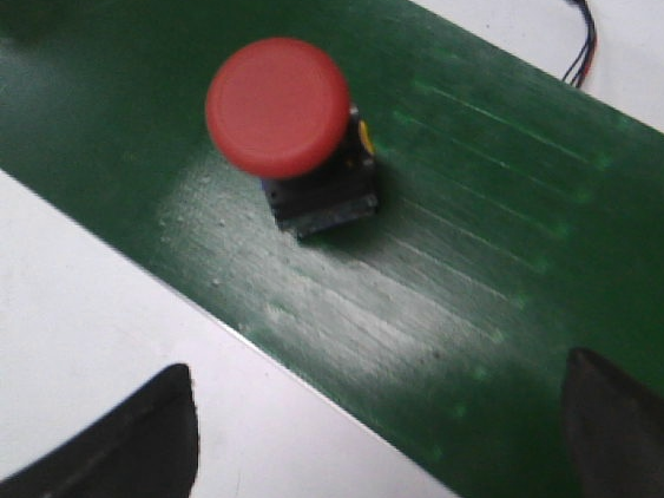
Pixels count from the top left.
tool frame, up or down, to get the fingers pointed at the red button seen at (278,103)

up

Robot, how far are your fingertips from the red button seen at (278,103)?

about 8.5 centimetres

